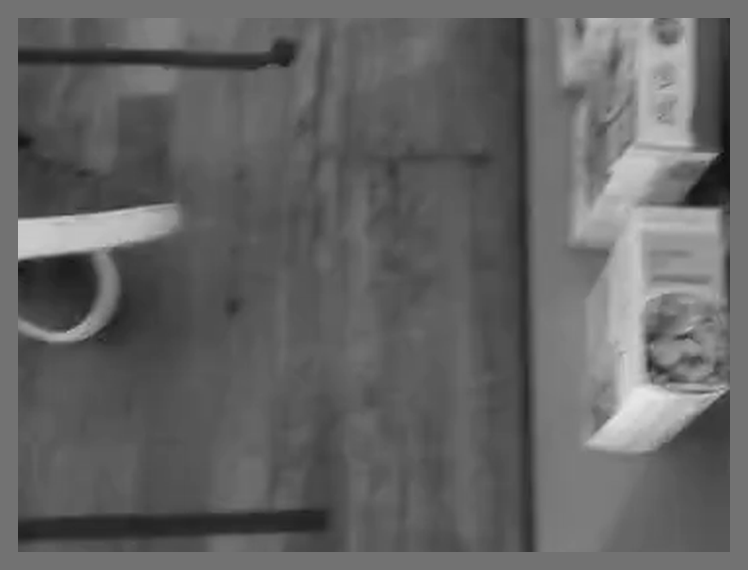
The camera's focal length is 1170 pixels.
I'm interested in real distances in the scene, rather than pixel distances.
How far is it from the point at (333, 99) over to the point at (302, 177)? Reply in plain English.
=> About 9.3 cm apart.
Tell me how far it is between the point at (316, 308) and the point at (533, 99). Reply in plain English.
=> Close to 28.5 cm.
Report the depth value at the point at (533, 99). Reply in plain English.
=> Depth: 110.8 cm.
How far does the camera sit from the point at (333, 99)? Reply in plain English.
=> The depth is 119.2 cm.
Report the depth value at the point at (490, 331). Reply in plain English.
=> That's 110.5 cm.
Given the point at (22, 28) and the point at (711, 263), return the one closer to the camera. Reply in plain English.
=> The point at (711, 263) is nearer the lens.
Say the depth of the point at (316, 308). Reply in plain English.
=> Its depth is about 111.2 cm.
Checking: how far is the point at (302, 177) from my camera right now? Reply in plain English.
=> Around 116.1 cm.
